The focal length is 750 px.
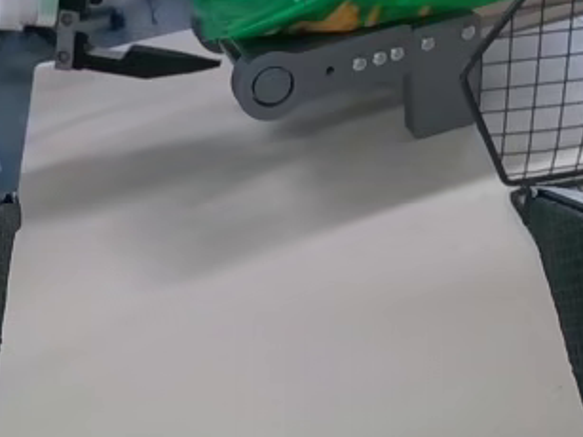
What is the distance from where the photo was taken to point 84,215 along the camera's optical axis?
1.371 ft

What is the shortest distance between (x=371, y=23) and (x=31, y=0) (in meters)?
0.176

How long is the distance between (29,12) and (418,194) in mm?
218

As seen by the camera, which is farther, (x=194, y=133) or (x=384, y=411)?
(x=194, y=133)

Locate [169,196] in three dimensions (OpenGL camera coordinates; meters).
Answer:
(-0.069, 0.012, -0.422)

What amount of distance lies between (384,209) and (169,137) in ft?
0.528

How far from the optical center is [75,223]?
412mm

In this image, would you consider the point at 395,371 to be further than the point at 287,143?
No

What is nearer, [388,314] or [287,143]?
[388,314]

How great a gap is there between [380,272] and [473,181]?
0.085 m

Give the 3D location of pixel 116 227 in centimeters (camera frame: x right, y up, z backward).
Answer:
(-9.6, -0.5, -40.5)

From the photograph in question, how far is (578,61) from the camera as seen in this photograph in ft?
1.552

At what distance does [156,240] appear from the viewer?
1.283ft

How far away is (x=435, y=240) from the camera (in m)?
0.364

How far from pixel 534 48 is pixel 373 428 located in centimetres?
28.2

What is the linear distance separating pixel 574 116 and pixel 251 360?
0.242m

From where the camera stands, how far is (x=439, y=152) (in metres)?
0.425

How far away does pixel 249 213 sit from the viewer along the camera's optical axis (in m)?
0.400

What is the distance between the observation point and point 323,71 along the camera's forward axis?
1.298ft

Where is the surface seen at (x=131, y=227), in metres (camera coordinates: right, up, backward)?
(-0.087, -0.005, -0.404)

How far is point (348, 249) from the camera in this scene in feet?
1.202
